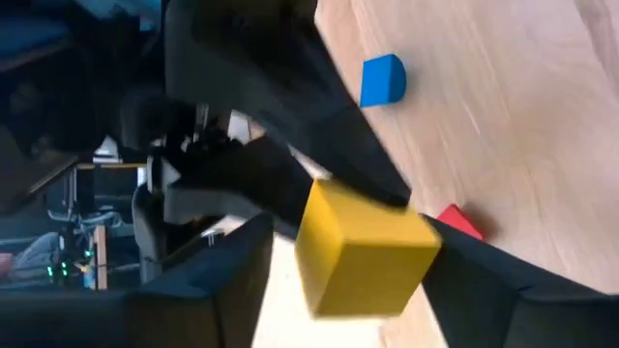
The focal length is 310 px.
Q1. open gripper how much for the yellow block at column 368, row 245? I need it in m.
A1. 0.037 meters.

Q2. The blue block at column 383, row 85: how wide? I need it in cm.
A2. 3.3 centimeters.

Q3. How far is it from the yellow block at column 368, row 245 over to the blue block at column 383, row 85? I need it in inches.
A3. 7.6 inches.

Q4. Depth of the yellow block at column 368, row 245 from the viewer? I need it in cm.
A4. 7.6 centimeters.

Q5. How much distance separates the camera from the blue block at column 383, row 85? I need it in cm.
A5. 24.2 centimeters.

